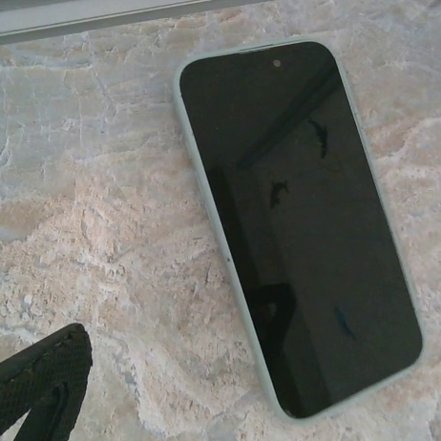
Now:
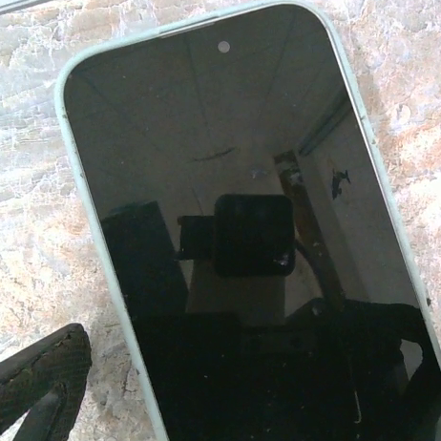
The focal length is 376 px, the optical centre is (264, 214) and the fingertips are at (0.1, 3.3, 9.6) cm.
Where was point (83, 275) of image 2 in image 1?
[178, 204]
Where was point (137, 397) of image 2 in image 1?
[215, 286]
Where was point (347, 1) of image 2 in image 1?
[340, 42]
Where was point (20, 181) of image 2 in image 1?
[133, 139]
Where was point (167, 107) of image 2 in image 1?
[242, 97]
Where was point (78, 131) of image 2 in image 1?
[188, 106]
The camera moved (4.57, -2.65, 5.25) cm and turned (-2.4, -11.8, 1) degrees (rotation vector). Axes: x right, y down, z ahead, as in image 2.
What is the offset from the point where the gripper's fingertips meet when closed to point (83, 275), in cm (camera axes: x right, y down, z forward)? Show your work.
Same point in image 1: (178, 204)
Lens distortion: small
Without the rotation = (178, 204) rotated by (2.4, 11.8, -1) degrees = (257, 189)
Parallax in x = 257 - 83 = 174 px
Pixels from centre = 257 - 264 = -7 px
Depth = (focal length * move right - pixels from centre * move ahead) / parallax = (376 * 4.57 - (-7) * 5.25) / 174 = (1718.32 - (-36.75)) / 174 = 1755.07 / 174 = 10.1 cm
Right of the camera = (x - centre x) * depth / focal length = (83 - 264) * 10.1 / 376 = -4.9 cm
Down from the camera = (y - centre y) * depth / focal length = (275 - 214) * 10.1 / 376 = 1.6 cm
Offset = (right, down, depth) - fingertips = (-4.9, 1.6, 10.1) - (0.1, 3.3, 9.6) = (-5.0, -1.7, 0.5) cm
Between the fingers? no
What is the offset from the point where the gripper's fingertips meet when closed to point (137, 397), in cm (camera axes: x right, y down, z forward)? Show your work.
Same point in image 1: (215, 286)
Lens distortion: small
Without the rotation = (215, 286) rotated by (2.4, 11.8, -1) degrees = (294, 270)
Parallax in x = 294 - 137 = 157 px
Pixels from centre = 294 - 264 = 30 px
Depth = (focal length * move right - pixels from centre * move ahead) / parallax = (376 * 4.57 - 30 * 5.25) / 157 = (1718.32 - 157.5) / 157 = 1560.82 / 157 = 9.9 cm
Right of the camera = (x - centre x) * depth / focal length = (137 - 264) * 9.9 / 376 = -3.3 cm
Down from the camera = (y - centre y) * depth / focal length = (397 - 214) * 9.9 / 376 = 4.8 cm
Offset = (right, down, depth) - fingertips = (-3.3, 4.8, 9.9) - (0.1, 3.3, 9.6) = (-3.4, 1.5, 0.3) cm
Between the fingers? maybe
